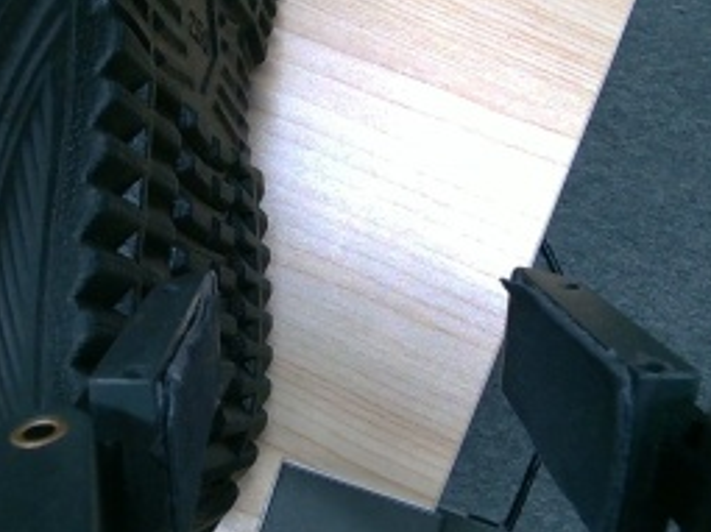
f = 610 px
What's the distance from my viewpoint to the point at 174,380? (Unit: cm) about 6.9 cm
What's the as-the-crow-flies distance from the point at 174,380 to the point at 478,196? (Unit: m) about 0.137 m
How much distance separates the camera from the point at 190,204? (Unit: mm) about 120 mm
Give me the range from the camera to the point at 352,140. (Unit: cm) about 19.2 cm
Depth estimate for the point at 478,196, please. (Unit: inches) about 7.4 in
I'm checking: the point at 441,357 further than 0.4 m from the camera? no
